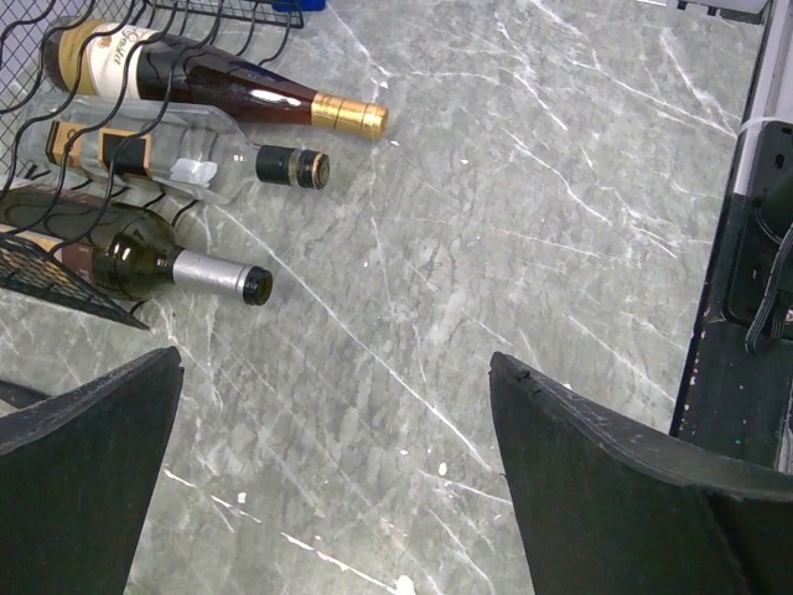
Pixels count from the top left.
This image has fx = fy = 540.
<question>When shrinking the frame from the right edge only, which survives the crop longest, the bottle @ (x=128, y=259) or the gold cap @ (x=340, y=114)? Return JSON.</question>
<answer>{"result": "the bottle"}</answer>
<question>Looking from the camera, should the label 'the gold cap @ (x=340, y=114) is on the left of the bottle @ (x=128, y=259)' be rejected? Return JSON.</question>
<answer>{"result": "yes"}</answer>
